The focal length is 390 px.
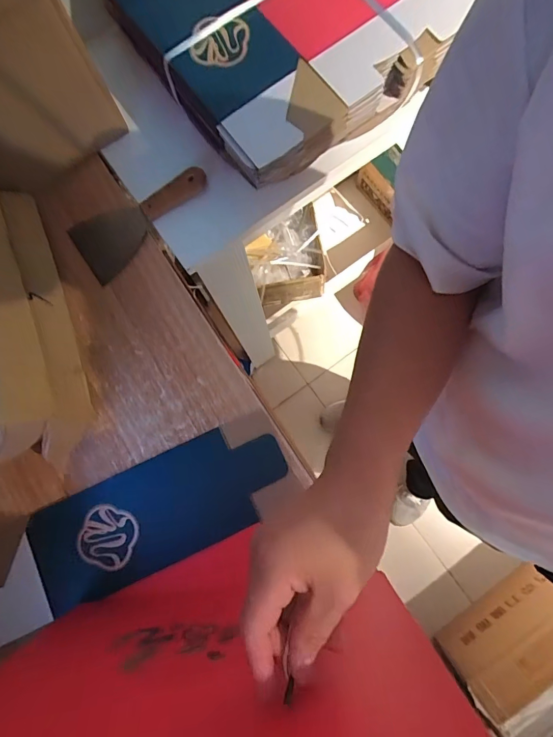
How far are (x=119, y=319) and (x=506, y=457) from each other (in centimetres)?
44.0

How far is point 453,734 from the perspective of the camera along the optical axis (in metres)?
0.19

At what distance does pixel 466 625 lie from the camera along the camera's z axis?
41.98 inches

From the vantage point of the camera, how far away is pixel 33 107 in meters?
0.44

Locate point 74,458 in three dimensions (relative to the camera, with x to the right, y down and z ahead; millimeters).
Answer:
(-240, 107, 462)

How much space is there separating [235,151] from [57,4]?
20.8 cm

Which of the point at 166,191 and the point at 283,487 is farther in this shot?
the point at 166,191

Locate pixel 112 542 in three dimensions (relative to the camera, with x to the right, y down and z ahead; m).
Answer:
(-0.185, 0.196, 0.439)

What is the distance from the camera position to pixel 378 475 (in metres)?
0.24

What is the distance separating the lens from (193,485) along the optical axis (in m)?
0.45

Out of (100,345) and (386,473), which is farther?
(100,345)

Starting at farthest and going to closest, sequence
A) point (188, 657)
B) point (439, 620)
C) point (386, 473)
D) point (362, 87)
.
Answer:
point (439, 620), point (362, 87), point (188, 657), point (386, 473)

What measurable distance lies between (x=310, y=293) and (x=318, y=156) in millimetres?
575

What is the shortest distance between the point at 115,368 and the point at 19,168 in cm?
27.9

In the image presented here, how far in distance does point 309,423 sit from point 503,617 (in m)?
0.72

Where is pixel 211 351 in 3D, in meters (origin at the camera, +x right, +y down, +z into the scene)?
(-0.081, -0.021, 0.484)

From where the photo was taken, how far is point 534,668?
825 millimetres

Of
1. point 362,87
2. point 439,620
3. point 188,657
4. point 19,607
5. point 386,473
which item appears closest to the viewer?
point 386,473

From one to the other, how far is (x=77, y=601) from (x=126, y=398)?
22.7 centimetres

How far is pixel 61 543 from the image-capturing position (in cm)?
44.4

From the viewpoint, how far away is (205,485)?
44.6 centimetres

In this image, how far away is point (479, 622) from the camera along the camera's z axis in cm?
104.7

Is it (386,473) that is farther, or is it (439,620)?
(439,620)
